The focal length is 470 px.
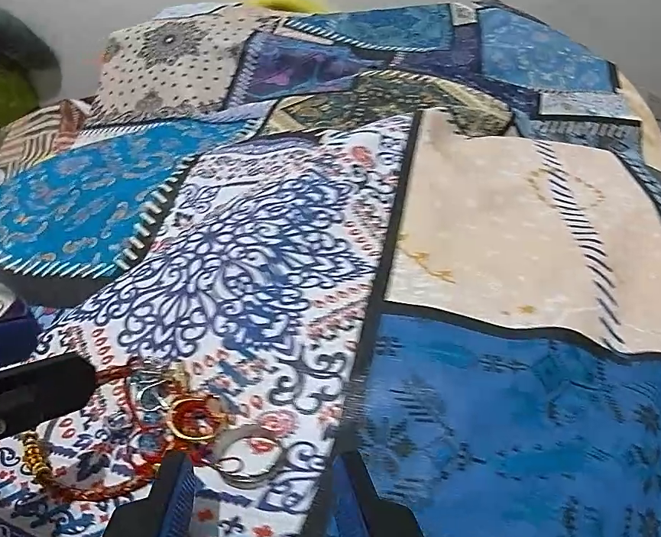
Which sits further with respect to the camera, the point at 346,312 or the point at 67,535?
the point at 346,312

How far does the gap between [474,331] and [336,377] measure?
0.181 ft

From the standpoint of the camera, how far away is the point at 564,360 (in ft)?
0.514

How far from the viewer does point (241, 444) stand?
0.448 ft

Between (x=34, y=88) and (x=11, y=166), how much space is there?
2.910ft

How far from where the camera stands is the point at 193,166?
0.335m

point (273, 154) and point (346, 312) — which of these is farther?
point (273, 154)

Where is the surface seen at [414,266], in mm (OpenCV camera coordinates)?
(37, -2, 205)

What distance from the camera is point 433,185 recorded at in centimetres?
25.5

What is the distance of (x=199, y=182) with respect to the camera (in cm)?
32.2

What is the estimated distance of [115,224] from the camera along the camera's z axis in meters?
0.300

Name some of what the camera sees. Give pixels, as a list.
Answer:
- silver ring (244, 455)

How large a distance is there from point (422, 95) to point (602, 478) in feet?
1.364

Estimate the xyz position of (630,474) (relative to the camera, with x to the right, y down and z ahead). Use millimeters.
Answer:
(95, 56, 114)

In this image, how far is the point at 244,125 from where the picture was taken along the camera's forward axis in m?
0.455

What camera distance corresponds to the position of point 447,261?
0.689 feet

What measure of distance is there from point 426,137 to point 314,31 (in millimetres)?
489

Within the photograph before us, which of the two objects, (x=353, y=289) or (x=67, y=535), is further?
(x=353, y=289)
